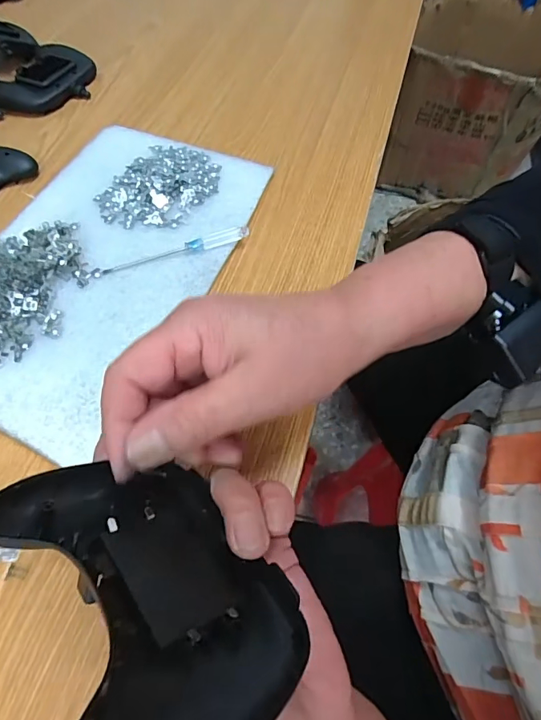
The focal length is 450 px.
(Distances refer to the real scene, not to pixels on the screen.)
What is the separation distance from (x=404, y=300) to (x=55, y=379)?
229 mm

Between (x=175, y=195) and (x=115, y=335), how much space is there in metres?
0.15

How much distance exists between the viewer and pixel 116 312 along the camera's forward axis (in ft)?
1.08

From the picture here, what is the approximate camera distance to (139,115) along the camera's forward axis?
1.558 feet

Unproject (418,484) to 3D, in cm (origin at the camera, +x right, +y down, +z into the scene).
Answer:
(11.7, 9.6, 38.4)

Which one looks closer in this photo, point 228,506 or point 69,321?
point 228,506

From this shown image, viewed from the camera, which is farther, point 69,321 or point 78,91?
point 78,91

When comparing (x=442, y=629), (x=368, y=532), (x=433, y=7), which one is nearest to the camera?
(x=442, y=629)

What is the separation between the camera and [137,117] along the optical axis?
474 mm

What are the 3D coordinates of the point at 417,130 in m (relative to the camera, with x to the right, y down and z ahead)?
(0.469, -0.741, 1.405)

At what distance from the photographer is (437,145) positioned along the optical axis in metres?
1.40

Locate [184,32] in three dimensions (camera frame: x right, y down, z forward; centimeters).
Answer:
(-11.7, -44.7, 56.3)

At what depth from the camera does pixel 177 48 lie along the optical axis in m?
0.54

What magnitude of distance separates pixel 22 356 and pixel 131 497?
0.542 feet

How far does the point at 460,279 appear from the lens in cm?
26.0

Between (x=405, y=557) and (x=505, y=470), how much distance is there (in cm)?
10.6

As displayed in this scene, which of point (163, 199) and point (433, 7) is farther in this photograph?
point (433, 7)

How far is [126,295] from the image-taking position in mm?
337

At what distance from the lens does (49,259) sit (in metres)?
0.33

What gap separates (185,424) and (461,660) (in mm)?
240

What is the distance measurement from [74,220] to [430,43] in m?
1.59

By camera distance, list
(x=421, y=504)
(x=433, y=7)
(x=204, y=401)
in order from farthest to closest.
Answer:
(x=433, y=7)
(x=421, y=504)
(x=204, y=401)

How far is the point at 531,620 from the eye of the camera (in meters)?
0.26
